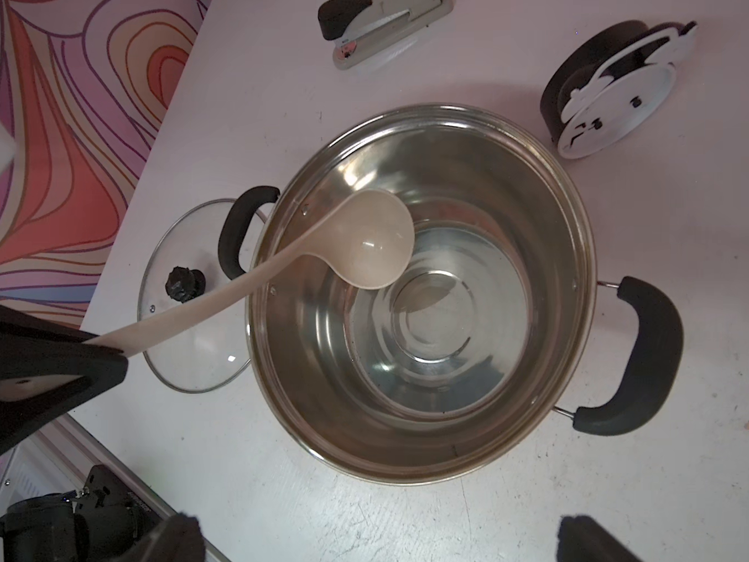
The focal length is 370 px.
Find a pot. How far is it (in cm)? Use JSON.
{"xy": [410, 378], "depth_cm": 37.9}
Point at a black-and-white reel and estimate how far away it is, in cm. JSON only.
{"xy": [612, 81], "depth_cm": 26.2}
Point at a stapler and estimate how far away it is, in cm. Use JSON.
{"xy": [365, 24], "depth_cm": 43.0}
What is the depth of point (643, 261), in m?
0.314
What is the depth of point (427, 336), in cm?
37.9
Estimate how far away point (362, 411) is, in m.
0.345
